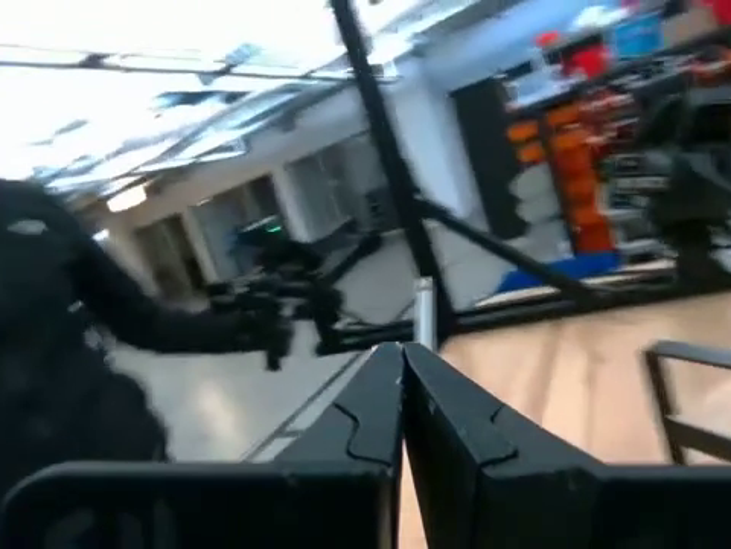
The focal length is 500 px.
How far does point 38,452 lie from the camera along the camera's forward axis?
590mm

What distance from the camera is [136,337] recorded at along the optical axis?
0.845m

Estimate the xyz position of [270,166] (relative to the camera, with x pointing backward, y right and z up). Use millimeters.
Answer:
(-5472, -1069, 1197)

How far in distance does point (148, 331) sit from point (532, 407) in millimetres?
636

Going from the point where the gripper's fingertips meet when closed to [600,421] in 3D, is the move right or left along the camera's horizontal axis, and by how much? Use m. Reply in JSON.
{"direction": "right", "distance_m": 0.224}

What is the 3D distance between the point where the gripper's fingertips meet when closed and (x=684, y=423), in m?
0.171

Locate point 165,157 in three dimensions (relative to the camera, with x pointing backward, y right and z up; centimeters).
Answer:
(-532.9, -220.4, 127.8)

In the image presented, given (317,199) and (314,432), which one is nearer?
(314,432)

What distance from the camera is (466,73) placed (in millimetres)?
4972

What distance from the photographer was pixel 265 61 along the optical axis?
16.789 ft

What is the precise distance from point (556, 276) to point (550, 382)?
22.2 centimetres

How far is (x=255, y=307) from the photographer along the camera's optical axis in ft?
2.670

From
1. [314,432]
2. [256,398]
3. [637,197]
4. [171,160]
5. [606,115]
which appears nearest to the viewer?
[314,432]

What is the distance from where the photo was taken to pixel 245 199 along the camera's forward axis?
5483 mm

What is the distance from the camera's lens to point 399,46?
16.937 feet

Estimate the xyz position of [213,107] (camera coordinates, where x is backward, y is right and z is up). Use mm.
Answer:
(-5274, -1646, 1804)

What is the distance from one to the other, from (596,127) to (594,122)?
0.026 meters

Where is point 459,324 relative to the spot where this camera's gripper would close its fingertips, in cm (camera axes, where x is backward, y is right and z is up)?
(-75.9, 15.6, -6.8)

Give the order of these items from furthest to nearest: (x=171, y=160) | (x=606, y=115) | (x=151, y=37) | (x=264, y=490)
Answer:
1. (x=171, y=160)
2. (x=151, y=37)
3. (x=606, y=115)
4. (x=264, y=490)

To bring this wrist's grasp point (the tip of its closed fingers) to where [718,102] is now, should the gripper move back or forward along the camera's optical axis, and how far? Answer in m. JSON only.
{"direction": "forward", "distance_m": 0.377}

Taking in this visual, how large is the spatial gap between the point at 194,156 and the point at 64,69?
1570 millimetres

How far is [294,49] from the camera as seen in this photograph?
509.8cm

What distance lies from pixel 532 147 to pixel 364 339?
8.868 ft

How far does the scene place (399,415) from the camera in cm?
7.4

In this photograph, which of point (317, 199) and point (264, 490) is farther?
point (317, 199)

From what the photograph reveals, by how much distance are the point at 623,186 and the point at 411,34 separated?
512.7cm

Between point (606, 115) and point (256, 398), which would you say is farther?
point (256, 398)
